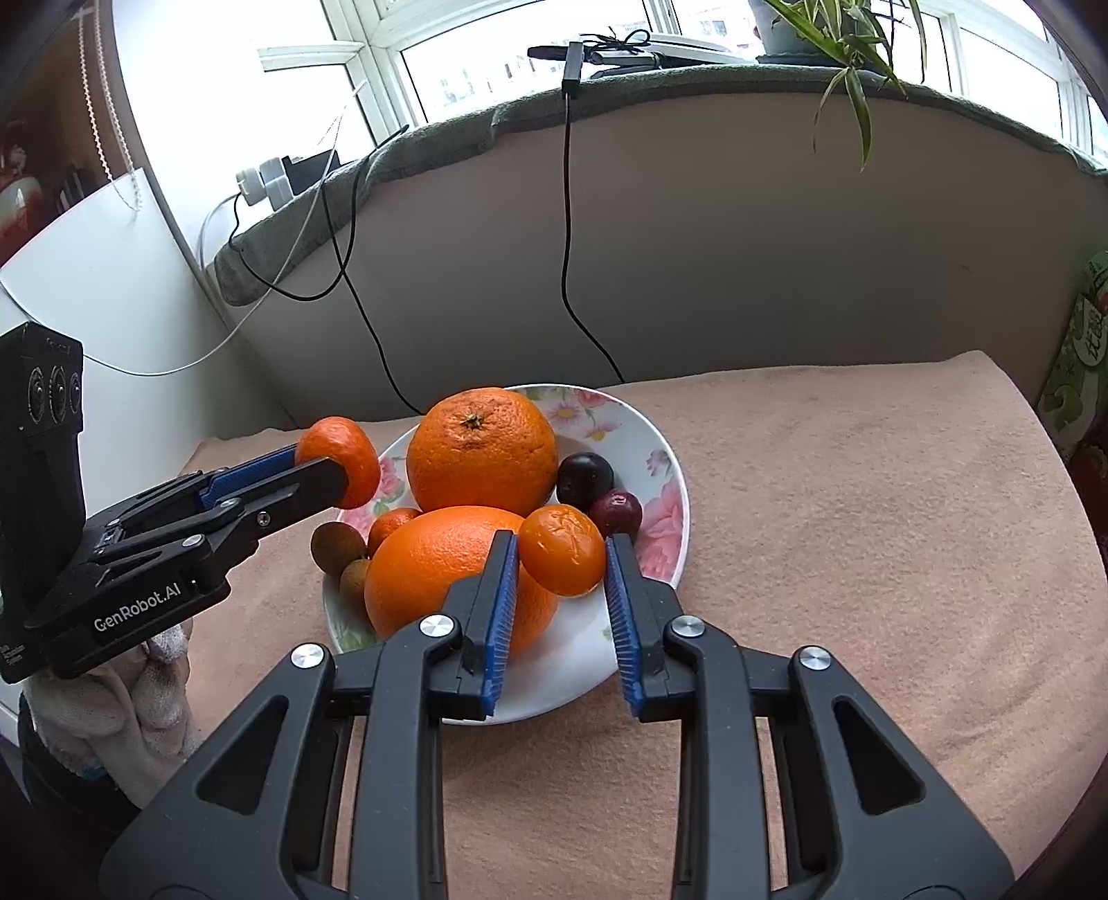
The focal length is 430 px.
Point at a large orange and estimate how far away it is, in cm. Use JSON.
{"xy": [483, 448], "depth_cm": 17.6}
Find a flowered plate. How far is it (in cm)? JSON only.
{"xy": [571, 658], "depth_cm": 13.8}
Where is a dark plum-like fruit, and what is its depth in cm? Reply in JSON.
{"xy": [586, 476], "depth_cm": 18.2}
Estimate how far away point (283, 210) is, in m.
0.335
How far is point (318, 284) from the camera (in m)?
0.389
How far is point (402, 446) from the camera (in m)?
0.237
